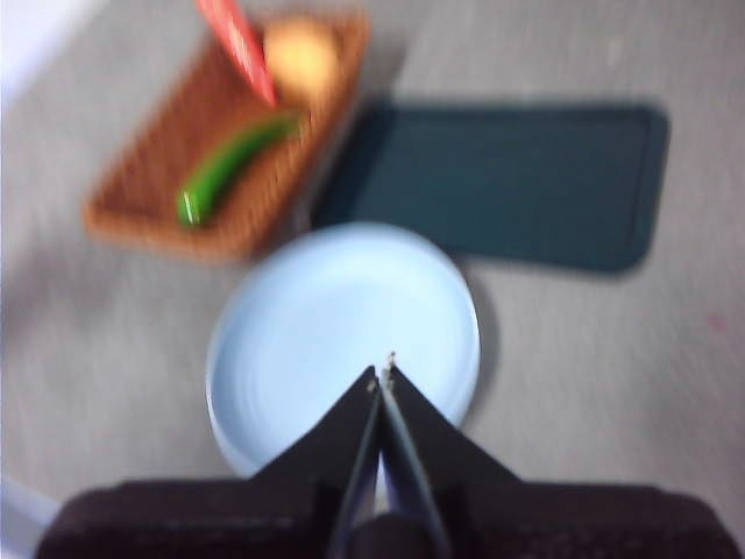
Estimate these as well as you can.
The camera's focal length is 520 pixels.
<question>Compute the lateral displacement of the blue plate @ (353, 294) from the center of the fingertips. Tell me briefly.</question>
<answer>The off-center distance of the blue plate @ (353, 294) from the gripper centerline is 0.022 meters left.</answer>
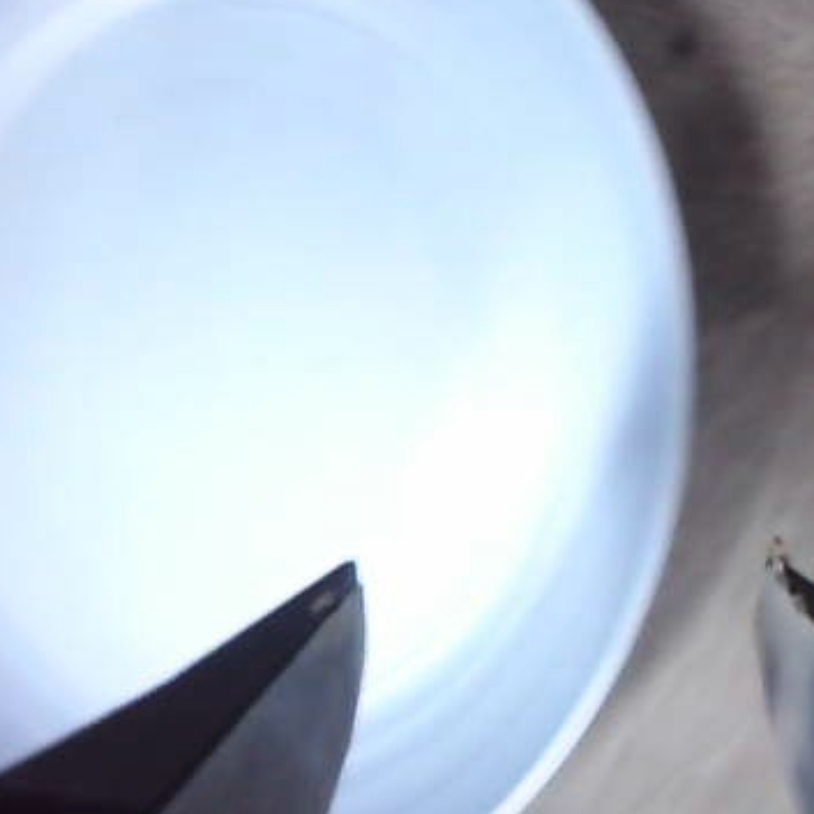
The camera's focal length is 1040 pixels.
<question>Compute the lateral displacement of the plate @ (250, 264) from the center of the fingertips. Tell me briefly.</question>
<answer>The off-center distance of the plate @ (250, 264) from the gripper centerline is 0.059 meters left.</answer>
